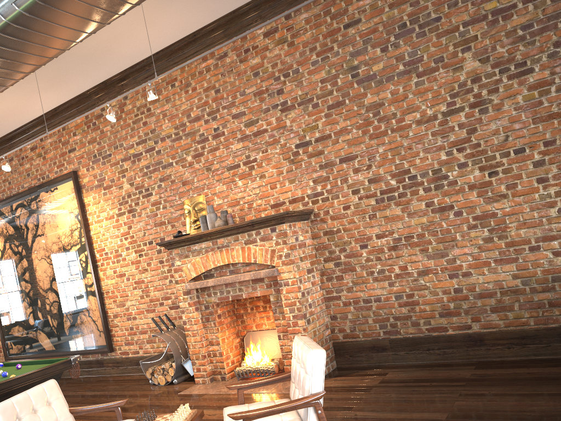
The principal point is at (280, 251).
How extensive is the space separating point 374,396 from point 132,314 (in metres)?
4.43

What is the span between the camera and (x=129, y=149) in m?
7.21

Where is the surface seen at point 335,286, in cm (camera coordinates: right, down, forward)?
(65, 40, 570)

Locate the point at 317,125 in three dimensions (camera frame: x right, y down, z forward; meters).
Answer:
(0.42, -1.46, 5.58)

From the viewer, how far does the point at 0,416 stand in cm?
333

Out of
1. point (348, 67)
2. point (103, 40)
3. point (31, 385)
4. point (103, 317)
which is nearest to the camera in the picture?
point (31, 385)

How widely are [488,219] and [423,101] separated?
1357mm

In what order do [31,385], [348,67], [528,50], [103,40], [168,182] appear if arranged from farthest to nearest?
[168,182]
[103,40]
[348,67]
[31,385]
[528,50]

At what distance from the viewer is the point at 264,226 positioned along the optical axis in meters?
5.43

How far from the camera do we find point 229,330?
6328mm

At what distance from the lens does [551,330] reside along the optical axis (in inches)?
179

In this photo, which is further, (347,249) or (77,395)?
(77,395)

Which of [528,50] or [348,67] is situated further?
[348,67]

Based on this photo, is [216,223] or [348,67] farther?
[216,223]

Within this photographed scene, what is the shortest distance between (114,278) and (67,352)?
1.88 metres

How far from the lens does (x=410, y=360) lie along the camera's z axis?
5.31 metres

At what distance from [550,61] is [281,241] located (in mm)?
3057

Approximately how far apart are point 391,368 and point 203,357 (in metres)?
2.36

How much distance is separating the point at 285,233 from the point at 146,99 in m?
3.19

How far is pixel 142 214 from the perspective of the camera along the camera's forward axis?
722 cm

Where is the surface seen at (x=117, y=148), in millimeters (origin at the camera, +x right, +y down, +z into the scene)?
(-2462, -1558, 7338)

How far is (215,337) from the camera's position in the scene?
20.2 ft

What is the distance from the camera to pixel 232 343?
6.34 m
